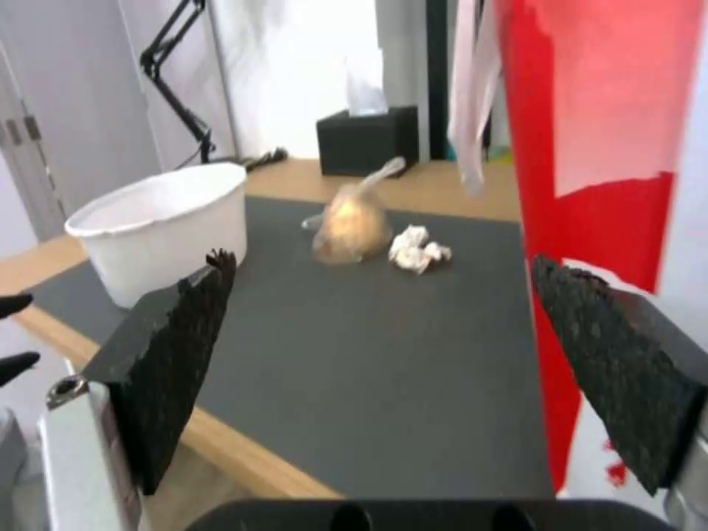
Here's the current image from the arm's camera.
> What is the depth value of the takeout bag near (605,133)?
0.132 m
> So how far is pixel (344,480) from pixel (689,96)?
0.232 m
> How far is the knotted bag near (352,221) from where the picture was taken?
0.478 m
> Measure the straight-line distance from the knotted bag near (352,221) to the takeout bag near (605,133).
0.359 m
> How far is pixel (311,330) to pixel (361,74)?
0.536 m
